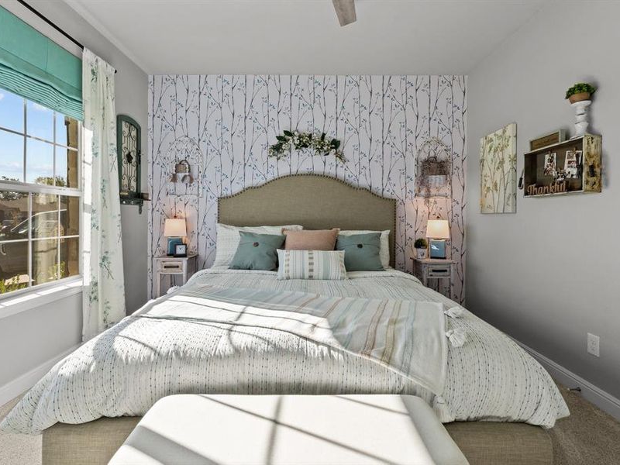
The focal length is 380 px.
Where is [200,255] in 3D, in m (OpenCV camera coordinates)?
(-1.23, 0.26, 4.29)

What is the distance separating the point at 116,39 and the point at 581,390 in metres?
4.47

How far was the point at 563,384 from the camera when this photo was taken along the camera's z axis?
8.58ft

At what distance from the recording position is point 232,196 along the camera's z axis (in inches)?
165

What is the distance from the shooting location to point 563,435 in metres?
2.00

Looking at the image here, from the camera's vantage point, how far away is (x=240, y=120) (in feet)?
13.9

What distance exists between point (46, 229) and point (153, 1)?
1840mm

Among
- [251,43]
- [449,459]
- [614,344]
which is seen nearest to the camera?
[449,459]

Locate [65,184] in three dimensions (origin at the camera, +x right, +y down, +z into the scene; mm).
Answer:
(-1913, -372, 2965)

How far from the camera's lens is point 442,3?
2781 millimetres

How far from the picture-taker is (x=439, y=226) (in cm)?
388

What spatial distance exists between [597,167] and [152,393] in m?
2.68

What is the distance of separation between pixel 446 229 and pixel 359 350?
2.66 metres

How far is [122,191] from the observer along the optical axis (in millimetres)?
3606

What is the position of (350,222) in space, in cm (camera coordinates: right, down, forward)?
(44, -10, 417)

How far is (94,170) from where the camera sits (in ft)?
9.93

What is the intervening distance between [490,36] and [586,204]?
1.75m

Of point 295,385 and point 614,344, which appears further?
point 614,344

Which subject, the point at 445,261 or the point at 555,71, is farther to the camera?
the point at 445,261

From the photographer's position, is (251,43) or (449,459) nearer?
(449,459)

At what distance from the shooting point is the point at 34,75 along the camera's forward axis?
95.8 inches

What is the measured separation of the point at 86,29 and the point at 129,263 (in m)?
2.09

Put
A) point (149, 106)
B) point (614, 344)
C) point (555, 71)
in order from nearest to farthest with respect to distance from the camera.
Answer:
1. point (614, 344)
2. point (555, 71)
3. point (149, 106)
